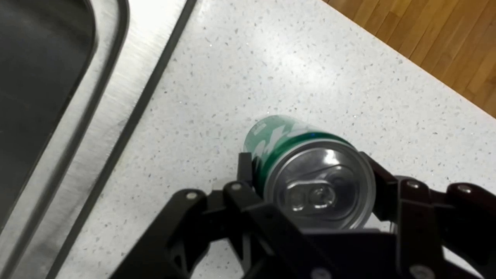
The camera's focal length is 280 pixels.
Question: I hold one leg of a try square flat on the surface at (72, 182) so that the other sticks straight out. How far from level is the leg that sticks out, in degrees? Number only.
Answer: 89

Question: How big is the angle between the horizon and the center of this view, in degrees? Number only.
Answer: 79

